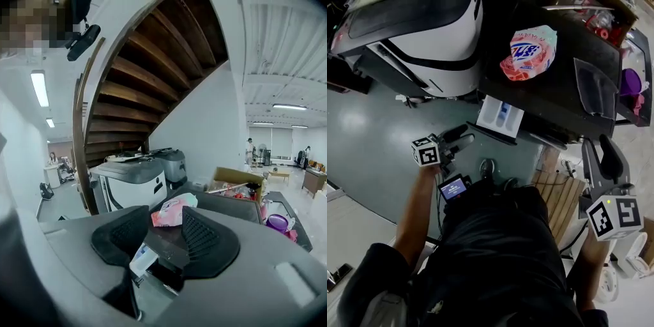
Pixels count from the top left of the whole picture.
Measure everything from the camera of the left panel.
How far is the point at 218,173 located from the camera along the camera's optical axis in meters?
1.000

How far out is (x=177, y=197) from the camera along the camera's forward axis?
53.3 cm

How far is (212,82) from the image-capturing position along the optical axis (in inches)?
42.61

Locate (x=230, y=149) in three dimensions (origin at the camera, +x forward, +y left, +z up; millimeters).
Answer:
(1249, -991, 198)

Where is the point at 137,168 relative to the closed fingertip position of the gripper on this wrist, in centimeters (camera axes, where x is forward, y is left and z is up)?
(58.7, 18.6, 1.3)

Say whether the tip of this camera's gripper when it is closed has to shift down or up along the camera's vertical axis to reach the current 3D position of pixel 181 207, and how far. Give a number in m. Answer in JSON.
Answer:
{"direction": "down", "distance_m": 0.149}

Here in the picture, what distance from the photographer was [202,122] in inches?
53.49

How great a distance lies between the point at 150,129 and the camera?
1899 mm

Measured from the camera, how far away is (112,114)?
105.3 cm

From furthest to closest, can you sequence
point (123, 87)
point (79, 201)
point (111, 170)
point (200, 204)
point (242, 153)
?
point (79, 201), point (242, 153), point (123, 87), point (111, 170), point (200, 204)

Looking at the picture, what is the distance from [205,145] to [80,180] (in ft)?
6.652

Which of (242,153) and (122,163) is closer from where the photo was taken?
(122,163)

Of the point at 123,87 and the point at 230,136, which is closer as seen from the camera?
the point at 123,87

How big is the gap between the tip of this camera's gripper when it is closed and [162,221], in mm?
320

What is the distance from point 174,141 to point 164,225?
1.510 m

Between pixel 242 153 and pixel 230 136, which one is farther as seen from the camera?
pixel 242 153

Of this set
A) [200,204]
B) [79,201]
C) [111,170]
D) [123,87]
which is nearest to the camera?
[200,204]

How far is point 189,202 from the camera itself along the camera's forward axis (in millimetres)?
468

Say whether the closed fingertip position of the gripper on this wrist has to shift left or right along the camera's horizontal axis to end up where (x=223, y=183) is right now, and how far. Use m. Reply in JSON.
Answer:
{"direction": "right", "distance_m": 0.697}

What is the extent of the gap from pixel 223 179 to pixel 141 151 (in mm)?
1805

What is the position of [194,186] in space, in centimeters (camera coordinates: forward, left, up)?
(122.8, -40.1, -31.1)

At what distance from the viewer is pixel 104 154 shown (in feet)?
5.817

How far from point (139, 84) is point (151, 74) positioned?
0.195 metres

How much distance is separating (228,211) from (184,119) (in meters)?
1.458

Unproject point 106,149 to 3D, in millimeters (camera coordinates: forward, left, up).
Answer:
(1670, 1085, 254)

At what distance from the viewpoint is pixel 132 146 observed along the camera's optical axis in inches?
82.14

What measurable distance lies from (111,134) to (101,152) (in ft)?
1.606
